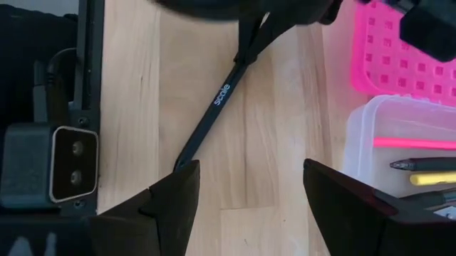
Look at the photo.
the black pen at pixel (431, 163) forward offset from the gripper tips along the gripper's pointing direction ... 6 centimeters
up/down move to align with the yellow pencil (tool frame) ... down by 4 centimeters
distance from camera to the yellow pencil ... 18 centimeters
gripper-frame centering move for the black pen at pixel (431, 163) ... right by 15 centimeters, down by 3 centimeters
